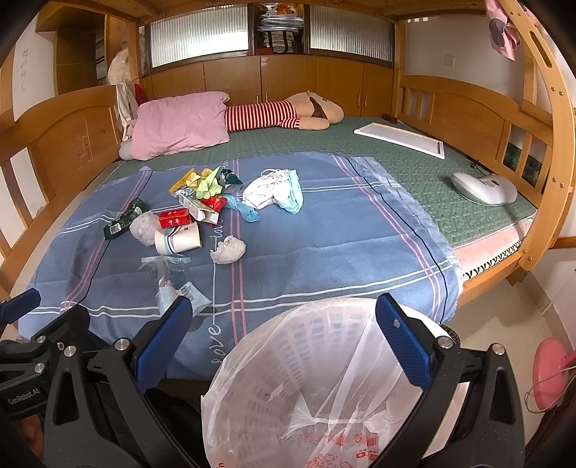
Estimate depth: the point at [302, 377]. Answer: 31.4 centimeters
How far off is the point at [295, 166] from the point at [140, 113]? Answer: 89.2 centimeters
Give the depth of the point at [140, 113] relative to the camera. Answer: 83.4 centimeters
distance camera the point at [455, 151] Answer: 96.2 centimeters
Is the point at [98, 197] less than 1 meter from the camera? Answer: Yes
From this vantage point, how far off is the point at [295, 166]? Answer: 67.2 centimeters
